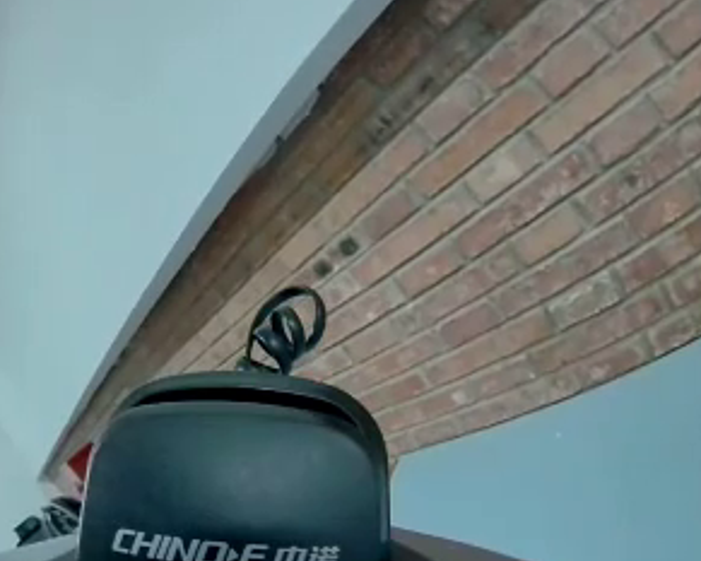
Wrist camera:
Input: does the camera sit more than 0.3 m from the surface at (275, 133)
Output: Yep.
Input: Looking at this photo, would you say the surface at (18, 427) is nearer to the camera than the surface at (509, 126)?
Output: Nope.
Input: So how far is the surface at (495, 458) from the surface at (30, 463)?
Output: 3.977 m.
